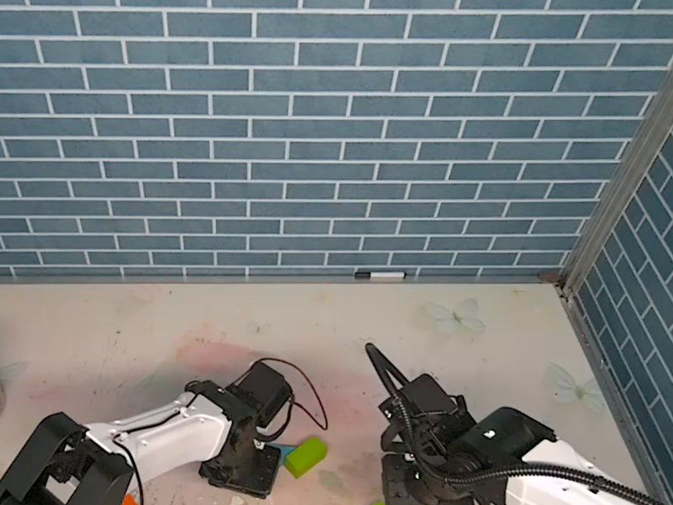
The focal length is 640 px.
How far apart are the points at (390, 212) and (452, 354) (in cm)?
27.8
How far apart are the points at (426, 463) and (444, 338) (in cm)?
58.6
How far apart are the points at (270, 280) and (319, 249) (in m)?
0.122
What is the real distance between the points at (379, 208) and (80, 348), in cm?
58.7
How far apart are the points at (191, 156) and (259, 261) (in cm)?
26.8
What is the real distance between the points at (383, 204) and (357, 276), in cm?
18.2
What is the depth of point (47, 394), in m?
1.070
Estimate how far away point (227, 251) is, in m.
1.224
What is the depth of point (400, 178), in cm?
109.3
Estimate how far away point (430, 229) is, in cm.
118.1
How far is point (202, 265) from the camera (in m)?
1.251
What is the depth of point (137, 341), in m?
1.143
